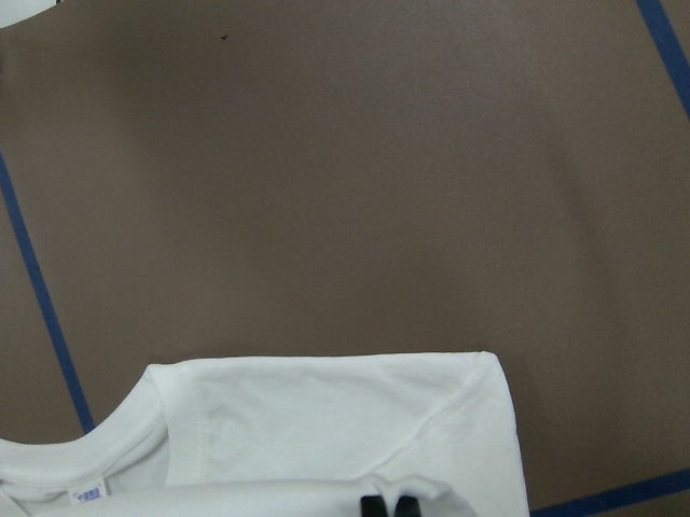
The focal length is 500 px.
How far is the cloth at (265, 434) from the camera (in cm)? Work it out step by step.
Actual size ≈ 26.9 cm
Opposite edges: (87, 434), (515, 434)
Size in the image = 515 − 87 = 428 px
Distance = focal length × actual size ÷ size in the image = 500 × 26.9 ÷ 428 = 31.4 cm
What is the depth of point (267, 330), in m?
0.300
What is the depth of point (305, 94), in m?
0.293
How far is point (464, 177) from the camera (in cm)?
27.2
